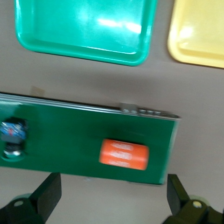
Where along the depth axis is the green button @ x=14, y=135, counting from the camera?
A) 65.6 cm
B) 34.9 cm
B
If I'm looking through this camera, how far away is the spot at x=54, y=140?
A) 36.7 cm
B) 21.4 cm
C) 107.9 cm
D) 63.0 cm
A
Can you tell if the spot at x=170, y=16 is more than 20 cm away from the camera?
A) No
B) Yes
B
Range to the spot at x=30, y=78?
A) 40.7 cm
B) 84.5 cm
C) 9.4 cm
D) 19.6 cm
A
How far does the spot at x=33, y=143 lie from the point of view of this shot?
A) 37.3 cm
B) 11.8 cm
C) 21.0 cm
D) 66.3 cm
A
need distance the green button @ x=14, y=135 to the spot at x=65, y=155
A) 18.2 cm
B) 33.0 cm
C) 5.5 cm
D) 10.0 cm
D
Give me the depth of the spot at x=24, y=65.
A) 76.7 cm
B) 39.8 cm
B
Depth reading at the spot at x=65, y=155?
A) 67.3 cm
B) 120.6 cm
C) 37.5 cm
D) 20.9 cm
C
